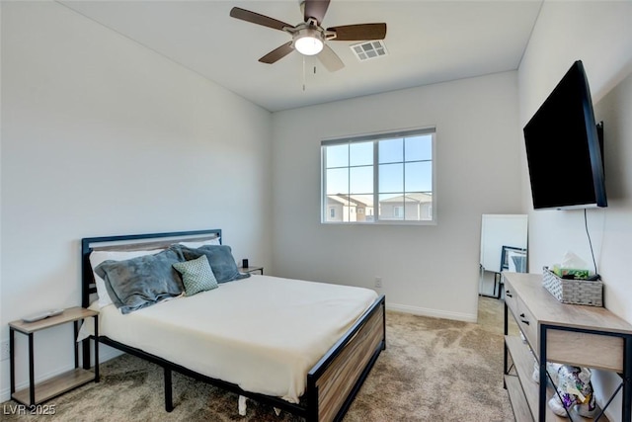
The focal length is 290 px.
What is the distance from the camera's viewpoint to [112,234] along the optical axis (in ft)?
8.59

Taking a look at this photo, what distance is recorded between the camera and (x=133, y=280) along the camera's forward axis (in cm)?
233

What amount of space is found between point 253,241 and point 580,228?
3.65 m

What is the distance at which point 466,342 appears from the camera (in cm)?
289

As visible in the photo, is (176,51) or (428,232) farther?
(428,232)

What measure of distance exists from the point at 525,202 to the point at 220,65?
364 centimetres

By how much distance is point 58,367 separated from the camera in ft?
7.55

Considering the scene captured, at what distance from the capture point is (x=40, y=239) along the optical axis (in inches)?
86.5

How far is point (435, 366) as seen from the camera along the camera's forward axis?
8.07 ft

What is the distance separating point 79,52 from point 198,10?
107 cm

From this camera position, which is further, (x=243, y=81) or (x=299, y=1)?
(x=243, y=81)

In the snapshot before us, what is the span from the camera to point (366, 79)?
139 inches

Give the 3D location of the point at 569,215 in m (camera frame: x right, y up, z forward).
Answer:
(1.63, -0.03, 1.86)

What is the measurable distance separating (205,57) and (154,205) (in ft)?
5.41

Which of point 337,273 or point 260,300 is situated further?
point 337,273

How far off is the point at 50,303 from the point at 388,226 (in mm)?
3484

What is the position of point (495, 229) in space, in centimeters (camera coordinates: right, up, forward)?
(201, -21, 325)

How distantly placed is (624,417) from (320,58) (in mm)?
2665

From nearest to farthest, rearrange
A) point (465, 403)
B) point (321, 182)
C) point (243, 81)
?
1. point (465, 403)
2. point (243, 81)
3. point (321, 182)

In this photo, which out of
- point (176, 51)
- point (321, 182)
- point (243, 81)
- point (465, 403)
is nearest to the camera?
point (465, 403)

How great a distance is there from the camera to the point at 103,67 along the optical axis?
8.45ft

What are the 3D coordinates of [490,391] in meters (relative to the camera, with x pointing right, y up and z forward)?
(1.26, -1.31, 2.10)

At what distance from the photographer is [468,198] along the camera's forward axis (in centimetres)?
348
